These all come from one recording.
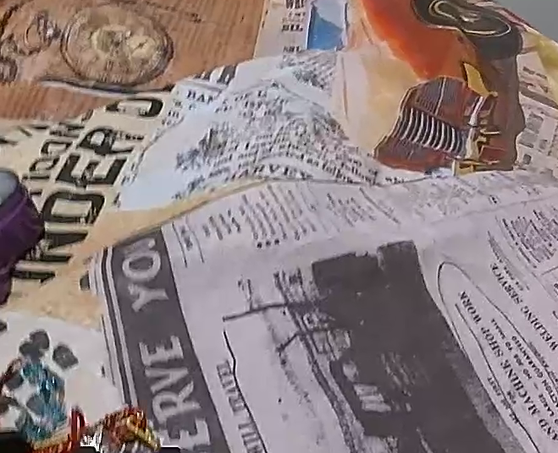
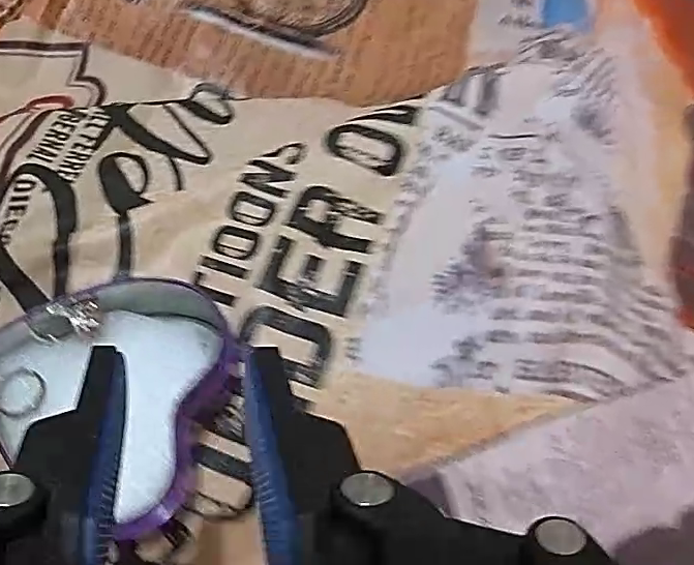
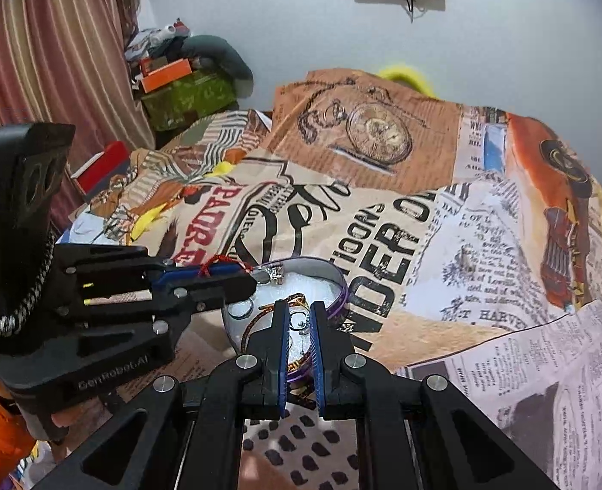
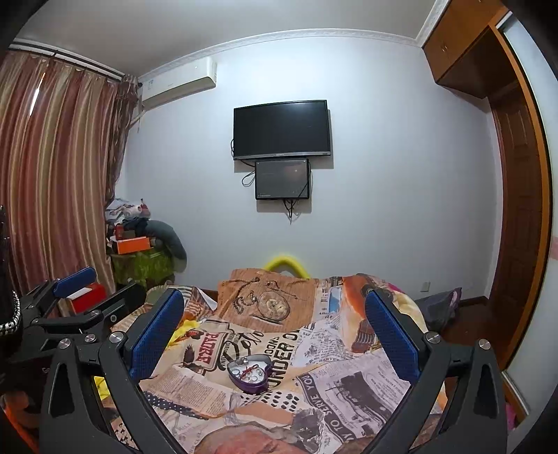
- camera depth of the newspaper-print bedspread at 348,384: 34.0 cm
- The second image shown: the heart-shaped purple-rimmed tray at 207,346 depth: 23.5 cm
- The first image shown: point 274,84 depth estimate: 40.1 cm
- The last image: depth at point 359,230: 151.4 cm
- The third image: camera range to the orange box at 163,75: 105.1 cm
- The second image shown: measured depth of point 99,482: 8.0 cm
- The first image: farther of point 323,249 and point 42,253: Point 42,253
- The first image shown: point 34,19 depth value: 55.1 cm
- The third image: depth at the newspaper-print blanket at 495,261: 20.0 cm
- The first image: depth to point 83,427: 15.2 cm
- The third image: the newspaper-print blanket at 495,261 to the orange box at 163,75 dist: 154.3 cm
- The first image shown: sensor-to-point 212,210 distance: 24.3 cm
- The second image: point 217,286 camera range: 27.3 cm
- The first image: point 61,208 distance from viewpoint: 29.5 cm
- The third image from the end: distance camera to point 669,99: 41.1 cm
